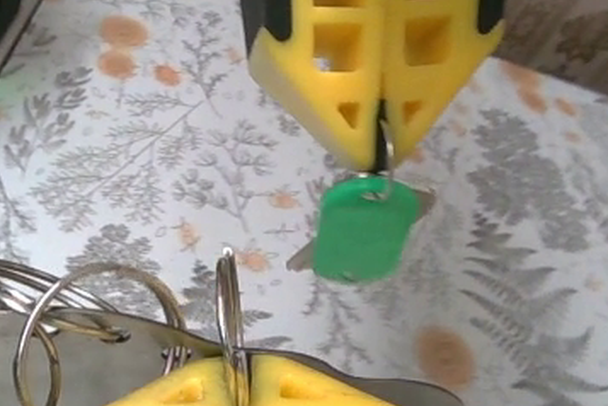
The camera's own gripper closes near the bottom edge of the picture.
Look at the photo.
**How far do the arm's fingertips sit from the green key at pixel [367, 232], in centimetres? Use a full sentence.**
The Euclidean distance from the gripper fingertips to the green key at pixel [367, 232] is 6.9 centimetres.

